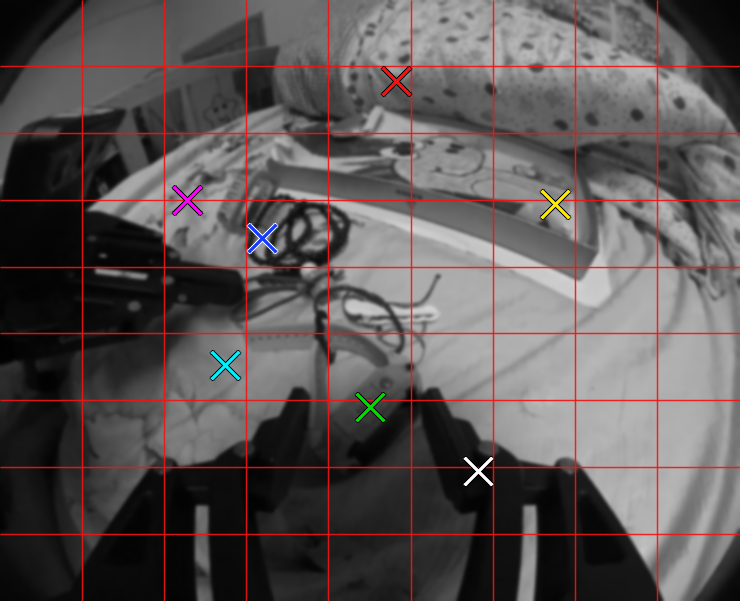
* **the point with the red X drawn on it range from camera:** 0.302 m.
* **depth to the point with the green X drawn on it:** 0.104 m.
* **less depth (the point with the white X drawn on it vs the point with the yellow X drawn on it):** The point with the white X drawn on it.
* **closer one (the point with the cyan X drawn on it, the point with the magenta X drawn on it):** The point with the cyan X drawn on it.
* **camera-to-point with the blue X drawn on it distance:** 0.229 m.
